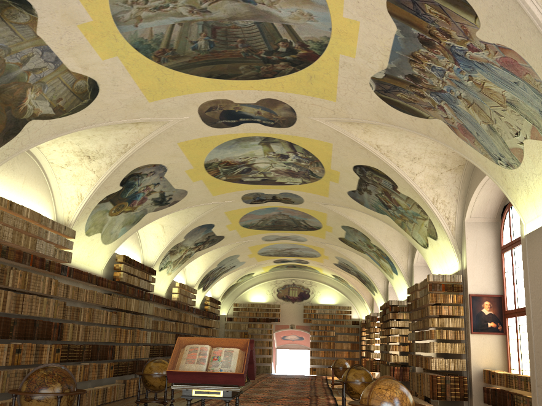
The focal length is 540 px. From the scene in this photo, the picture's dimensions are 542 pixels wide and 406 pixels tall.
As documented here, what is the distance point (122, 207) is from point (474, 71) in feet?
38.8

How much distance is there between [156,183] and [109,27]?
25.4 feet

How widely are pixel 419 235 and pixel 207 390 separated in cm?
1017

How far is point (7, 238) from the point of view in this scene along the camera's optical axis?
39.0 feet

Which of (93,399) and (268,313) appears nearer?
(93,399)

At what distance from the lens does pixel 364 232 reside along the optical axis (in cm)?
2220

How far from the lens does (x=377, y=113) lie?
11833mm

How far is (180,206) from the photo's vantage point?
19.9 m

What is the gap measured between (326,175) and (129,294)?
8317 mm

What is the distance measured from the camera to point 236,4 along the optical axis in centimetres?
936

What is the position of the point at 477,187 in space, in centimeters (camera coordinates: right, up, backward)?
(507, 37, -1332)

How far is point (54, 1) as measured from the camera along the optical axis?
878cm

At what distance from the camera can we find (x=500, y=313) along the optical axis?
1364 cm

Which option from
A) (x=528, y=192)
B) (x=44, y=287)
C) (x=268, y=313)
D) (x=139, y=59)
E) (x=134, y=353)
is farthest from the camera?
(x=268, y=313)

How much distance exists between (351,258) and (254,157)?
1405cm

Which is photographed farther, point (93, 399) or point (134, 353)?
point (134, 353)

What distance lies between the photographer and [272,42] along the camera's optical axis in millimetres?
10364

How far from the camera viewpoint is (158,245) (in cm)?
2276

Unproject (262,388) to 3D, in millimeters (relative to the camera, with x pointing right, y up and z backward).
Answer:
(-369, -8250, -23894)

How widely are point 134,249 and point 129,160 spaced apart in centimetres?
789

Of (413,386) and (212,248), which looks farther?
(212,248)

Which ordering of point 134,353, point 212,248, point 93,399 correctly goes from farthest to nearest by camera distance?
point 212,248, point 134,353, point 93,399

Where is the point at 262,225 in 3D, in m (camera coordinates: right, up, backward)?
(-0.39, -1.06, -25.76)
